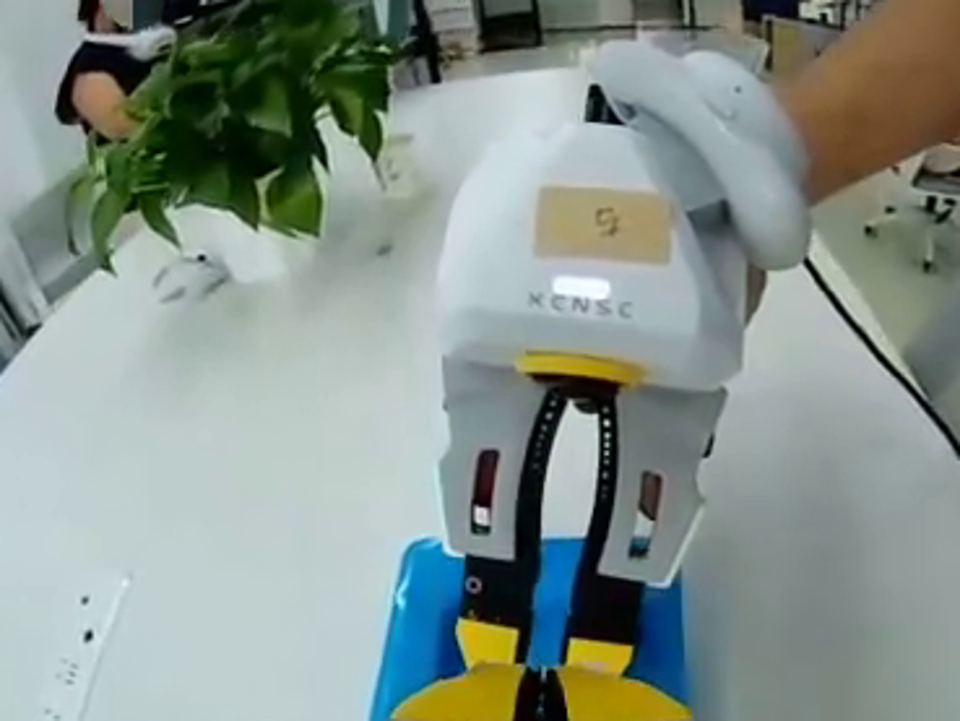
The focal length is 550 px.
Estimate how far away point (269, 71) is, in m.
0.371
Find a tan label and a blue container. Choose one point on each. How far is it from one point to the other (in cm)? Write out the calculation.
Tan label: pixel (586, 222), depth ≈ 9.9 cm
Blue container: pixel (417, 657), depth ≈ 22.4 cm
Offset across the image ≈ 15.6 cm
Depth offset = 22.4 − 9.9 = 12.5 cm
Total distance = √(offset across the image² + depth offset²) = √(15.6² + 12.5²) = 20.0 cm
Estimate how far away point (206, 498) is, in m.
0.346
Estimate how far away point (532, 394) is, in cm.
16.2
